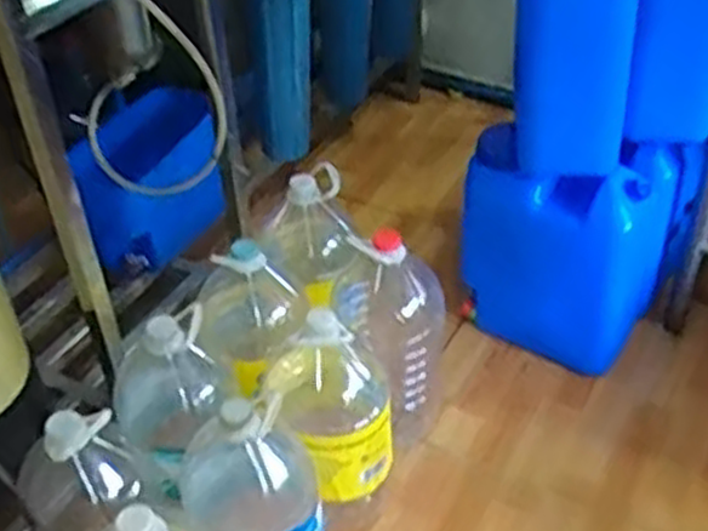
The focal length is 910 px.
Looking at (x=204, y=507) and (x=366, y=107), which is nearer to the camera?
(x=204, y=507)

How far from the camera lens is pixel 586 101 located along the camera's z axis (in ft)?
5.104

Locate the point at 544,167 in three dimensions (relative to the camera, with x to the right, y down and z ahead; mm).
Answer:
(351, -178, 1677)

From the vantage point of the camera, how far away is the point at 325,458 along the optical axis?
1.389 m

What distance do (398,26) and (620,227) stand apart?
1076 mm

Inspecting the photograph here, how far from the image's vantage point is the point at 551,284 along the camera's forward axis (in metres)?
1.797

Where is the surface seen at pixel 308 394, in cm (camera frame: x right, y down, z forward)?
(-7.4, 21.2, 147.7)

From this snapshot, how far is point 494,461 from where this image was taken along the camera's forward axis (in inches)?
66.70

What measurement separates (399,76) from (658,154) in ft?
4.316

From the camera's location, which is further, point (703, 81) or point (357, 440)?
point (703, 81)

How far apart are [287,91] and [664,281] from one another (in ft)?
2.977

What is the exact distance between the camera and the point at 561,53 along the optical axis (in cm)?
151.9

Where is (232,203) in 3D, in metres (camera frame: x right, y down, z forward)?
(-0.241, -0.122, 1.802)

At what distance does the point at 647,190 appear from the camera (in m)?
1.656

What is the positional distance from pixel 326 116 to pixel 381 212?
356mm

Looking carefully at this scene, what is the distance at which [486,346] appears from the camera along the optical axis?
2.038 metres

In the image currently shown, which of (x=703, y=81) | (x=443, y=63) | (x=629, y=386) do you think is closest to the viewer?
(x=703, y=81)

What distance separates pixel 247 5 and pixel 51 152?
2.251 feet

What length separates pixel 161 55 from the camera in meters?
1.709

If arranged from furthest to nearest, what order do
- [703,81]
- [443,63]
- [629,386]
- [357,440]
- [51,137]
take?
[443,63] → [629,386] → [703,81] → [357,440] → [51,137]

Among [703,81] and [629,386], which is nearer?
[703,81]

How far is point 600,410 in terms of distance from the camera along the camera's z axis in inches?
71.49

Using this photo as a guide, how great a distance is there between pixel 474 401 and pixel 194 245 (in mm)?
661
